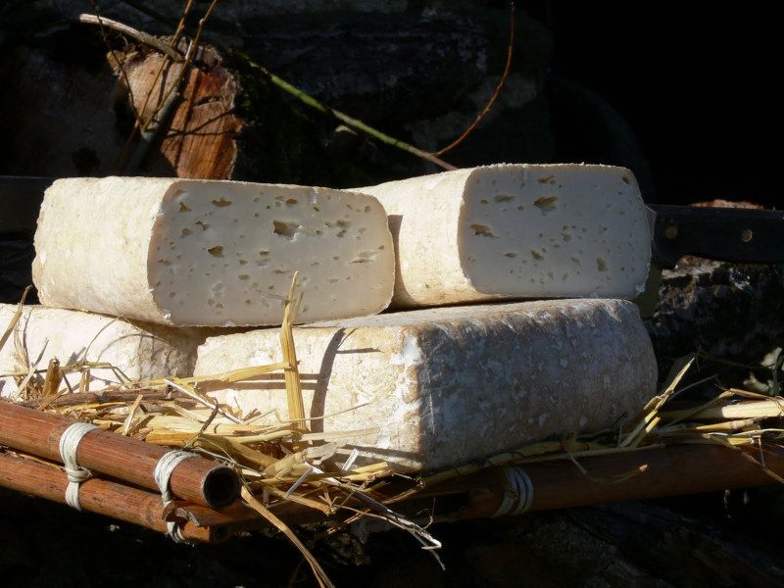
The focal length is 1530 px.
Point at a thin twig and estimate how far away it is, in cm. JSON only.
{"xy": [346, 118], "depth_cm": 131.4}
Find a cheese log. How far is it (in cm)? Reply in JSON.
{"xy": [451, 377], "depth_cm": 78.6}
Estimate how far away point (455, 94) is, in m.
1.489
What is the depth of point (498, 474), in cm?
80.5
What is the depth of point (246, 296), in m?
0.882
